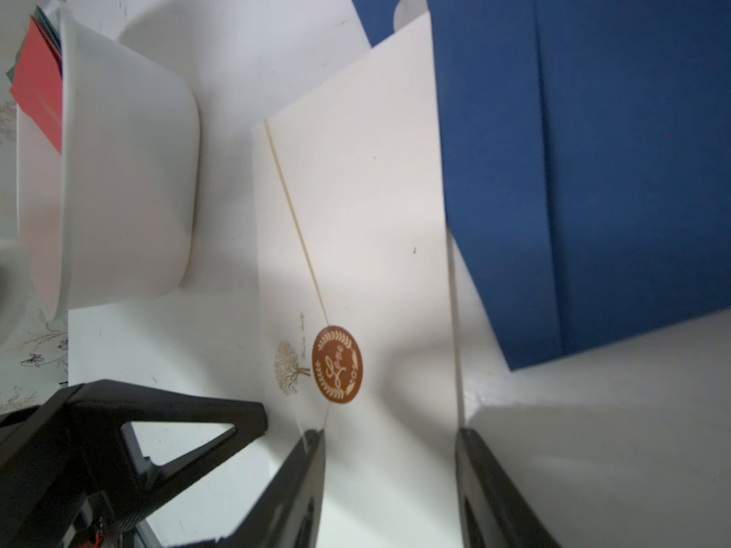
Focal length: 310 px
Please report the distance between the lens and the point at (362, 462). [cm] Number only.
Answer:
12.5
Quick one: depth of the point at (158, 108) (cm)? Number only.
Answer:
17.9
For this image, determine the depth of the point at (538, 29). [cm] Number only.
Answer:
7.8
The point at (152, 26) vs the point at (365, 517): how much deeper into the scene is the first (cm)? Number only.
Answer:
14.0
How far off is the point at (614, 434) from whoever took this picture (cm)? Number only.
Answer:
7.2
What distance separates the point at (513, 69) from the point at (538, 29) (cm)? Number only.
Answer:
1.0
What distance is the point at (513, 69) from the camera at (cm)? Number only.
Answer:
8.2
